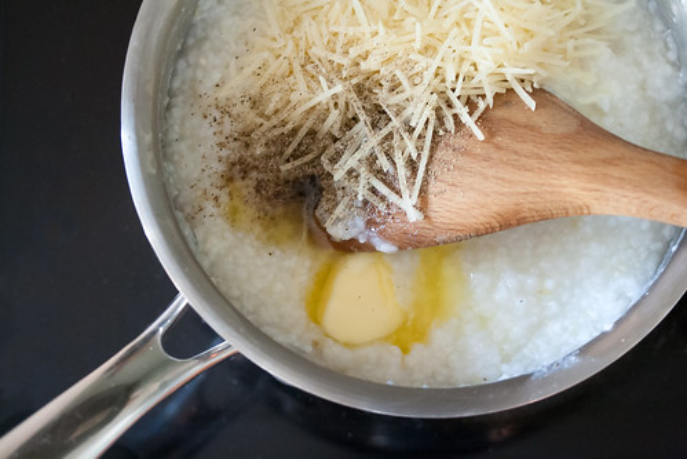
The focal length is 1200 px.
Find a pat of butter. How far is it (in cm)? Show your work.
Pixel: (360, 301)
Endpoints: (355, 343), (365, 254)
Size in the image = √((365 - 355)² + (343 - 254)²) = 90 px
Real size ≈ 3.4 cm
Distance = focal length · real size / size in the image = 1200 · 3.4 / 90 = 45.3 cm
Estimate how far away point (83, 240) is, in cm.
50.3
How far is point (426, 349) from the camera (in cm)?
45.6
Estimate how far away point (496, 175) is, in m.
0.424
